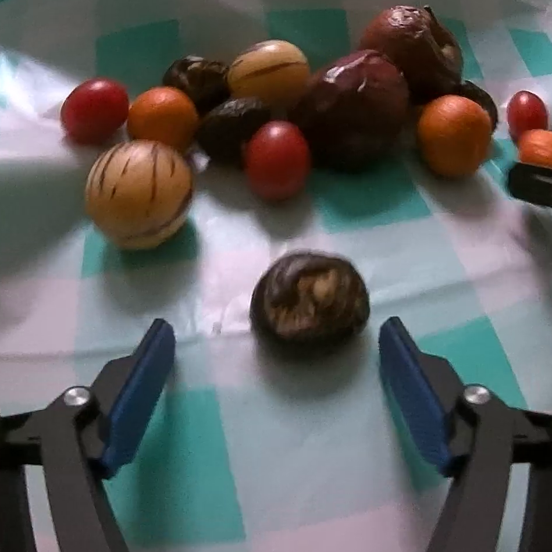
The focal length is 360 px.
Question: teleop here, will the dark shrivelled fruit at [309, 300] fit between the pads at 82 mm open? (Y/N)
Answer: Y

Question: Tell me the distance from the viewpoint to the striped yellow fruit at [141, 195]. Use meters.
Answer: 0.124 m

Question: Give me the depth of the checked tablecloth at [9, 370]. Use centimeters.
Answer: 11.1 cm

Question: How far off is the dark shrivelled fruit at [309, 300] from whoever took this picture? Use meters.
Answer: 0.113 m

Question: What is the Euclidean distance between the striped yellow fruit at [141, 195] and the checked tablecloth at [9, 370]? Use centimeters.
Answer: 9.6 cm

